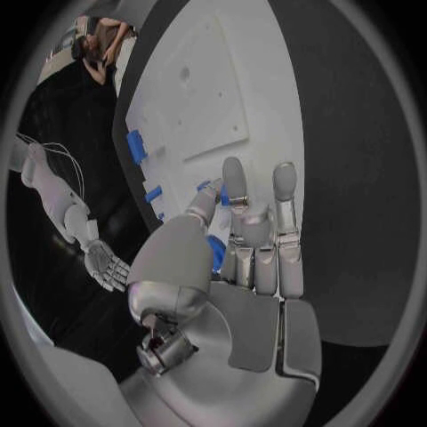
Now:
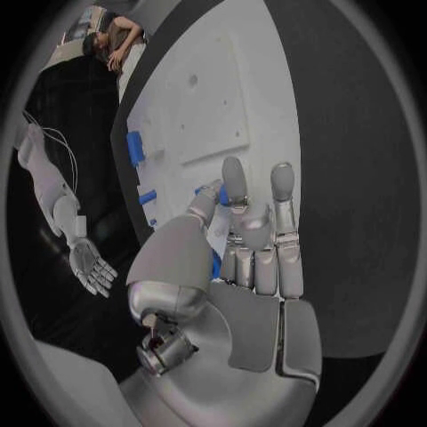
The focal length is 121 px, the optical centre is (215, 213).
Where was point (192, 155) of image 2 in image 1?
[192, 151]
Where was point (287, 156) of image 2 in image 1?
[289, 150]
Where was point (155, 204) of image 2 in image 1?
[161, 199]
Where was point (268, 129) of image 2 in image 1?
[268, 120]
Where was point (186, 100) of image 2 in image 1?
[180, 95]
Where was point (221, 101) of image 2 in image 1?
[216, 94]
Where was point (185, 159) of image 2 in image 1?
[185, 156]
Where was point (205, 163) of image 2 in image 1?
[205, 158]
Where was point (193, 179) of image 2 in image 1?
[195, 174]
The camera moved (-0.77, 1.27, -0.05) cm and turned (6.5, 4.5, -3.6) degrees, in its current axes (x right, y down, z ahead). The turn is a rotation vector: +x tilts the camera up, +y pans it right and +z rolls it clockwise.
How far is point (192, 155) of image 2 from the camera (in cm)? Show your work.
Same point in image 1: (192, 151)
Lens distortion: too large to triangulate
Depth by eye: about 15.4 cm
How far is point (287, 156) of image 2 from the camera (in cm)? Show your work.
Same point in image 1: (289, 150)
Lens distortion: too large to triangulate
Depth by eye: about 9.6 cm
